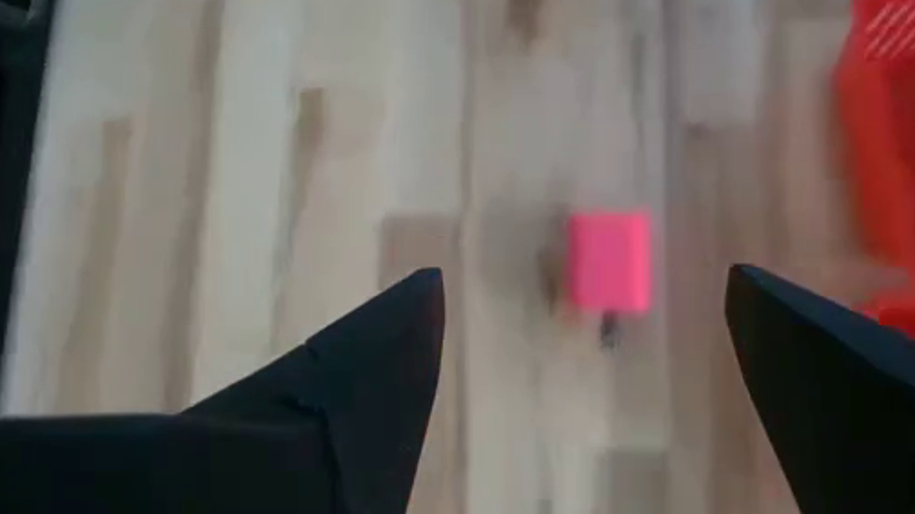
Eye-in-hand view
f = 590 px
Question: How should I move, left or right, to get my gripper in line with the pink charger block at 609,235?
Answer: Right

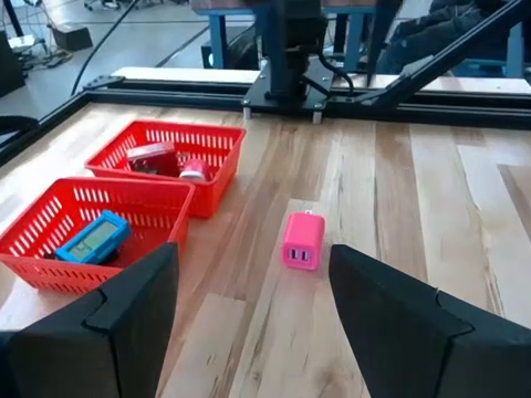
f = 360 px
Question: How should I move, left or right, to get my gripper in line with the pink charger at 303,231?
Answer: Right

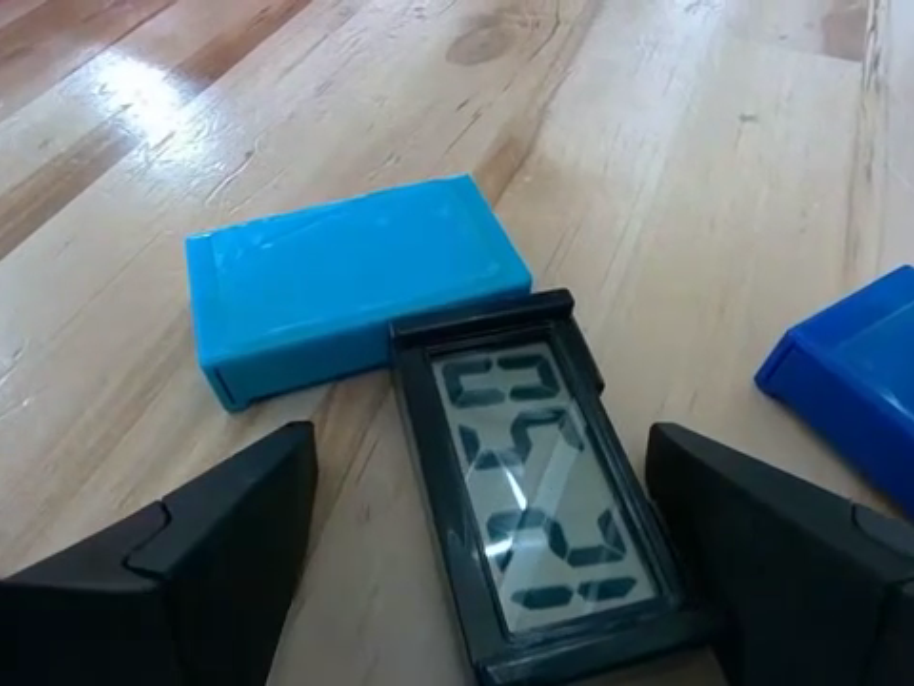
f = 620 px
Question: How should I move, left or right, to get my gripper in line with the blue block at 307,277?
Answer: Left

